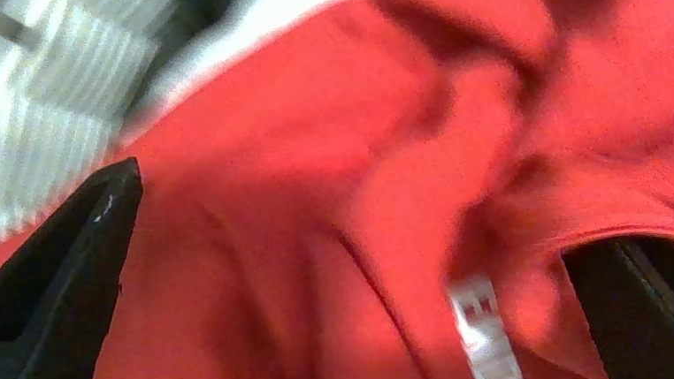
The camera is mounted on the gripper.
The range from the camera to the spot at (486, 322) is 139mm.
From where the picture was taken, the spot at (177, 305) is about 155mm away.
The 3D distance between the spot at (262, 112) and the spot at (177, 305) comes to 58mm.
